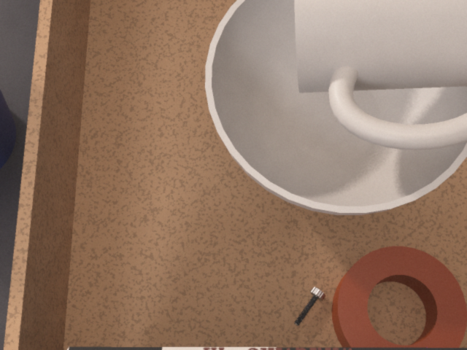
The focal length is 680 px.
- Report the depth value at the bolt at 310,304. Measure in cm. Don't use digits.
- Thirty-three centimetres.
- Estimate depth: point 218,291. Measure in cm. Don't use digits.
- Thirty-three centimetres.
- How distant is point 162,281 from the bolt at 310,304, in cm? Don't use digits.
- Seven centimetres.
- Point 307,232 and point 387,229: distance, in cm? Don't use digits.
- Four centimetres.
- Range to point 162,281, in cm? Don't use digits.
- Thirty-three centimetres.
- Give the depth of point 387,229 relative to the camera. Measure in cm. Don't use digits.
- Thirty-four centimetres.
